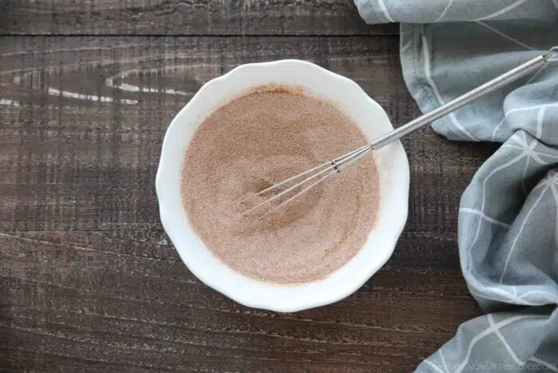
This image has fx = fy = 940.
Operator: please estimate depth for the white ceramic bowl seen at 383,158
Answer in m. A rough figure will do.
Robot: ~0.56 metres.
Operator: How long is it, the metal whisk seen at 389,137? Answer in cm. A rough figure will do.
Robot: ~20 centimetres.
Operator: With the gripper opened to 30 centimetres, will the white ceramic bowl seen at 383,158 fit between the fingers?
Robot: Yes.
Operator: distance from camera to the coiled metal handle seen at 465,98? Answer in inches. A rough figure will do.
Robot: ~21 inches.
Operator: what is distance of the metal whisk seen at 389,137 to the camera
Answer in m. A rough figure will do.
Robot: ~0.54 metres.
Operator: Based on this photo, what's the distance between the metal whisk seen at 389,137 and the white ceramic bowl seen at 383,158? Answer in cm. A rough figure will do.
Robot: ~2 centimetres.
